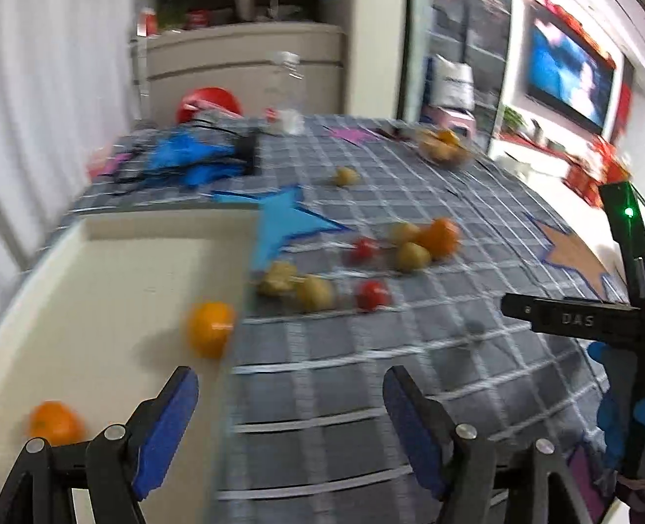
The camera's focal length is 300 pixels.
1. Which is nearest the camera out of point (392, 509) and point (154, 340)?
Point (392, 509) is closer to the camera.
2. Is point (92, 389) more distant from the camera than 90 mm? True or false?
True.
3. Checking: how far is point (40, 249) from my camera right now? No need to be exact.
Point (40, 249) sits about 238 mm away.
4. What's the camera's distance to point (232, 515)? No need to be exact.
Roughly 105 mm.
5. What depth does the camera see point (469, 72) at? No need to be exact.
Estimated at 1424 mm.
